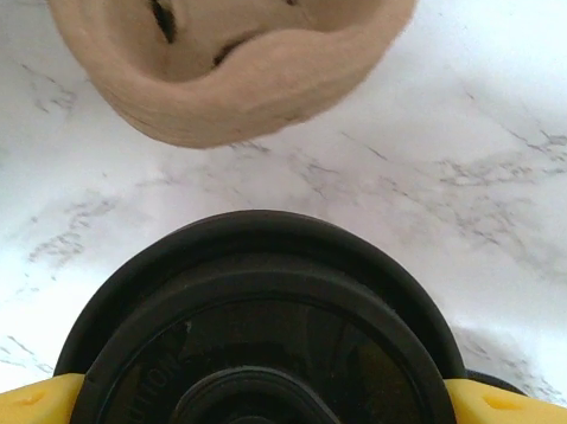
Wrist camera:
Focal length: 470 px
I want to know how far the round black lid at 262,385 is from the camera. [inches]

3.1

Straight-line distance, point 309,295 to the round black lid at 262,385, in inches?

0.7

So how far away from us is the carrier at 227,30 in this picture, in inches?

6.6

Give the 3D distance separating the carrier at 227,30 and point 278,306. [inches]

4.7

